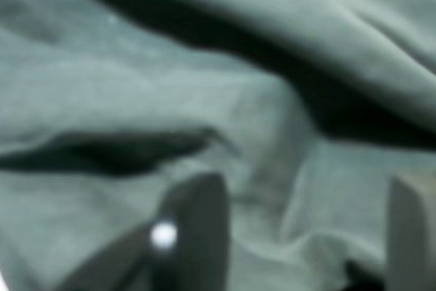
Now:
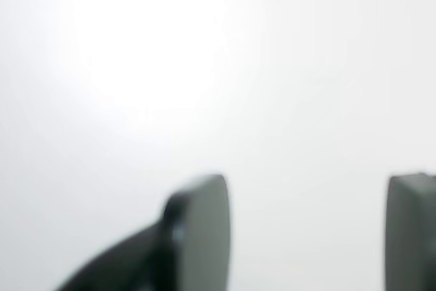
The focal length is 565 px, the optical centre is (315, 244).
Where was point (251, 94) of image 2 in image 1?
out of view
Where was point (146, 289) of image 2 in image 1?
on the gripper
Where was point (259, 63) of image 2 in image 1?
out of view
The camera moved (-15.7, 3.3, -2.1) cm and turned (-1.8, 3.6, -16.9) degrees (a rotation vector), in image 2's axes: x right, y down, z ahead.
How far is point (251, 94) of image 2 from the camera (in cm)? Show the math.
In image 1: out of view, so can't triangulate
Depth ≈ 18.9 cm
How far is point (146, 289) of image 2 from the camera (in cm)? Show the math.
In image 1: it moves with the camera, so can't triangulate
Depth ≈ 8.5 cm
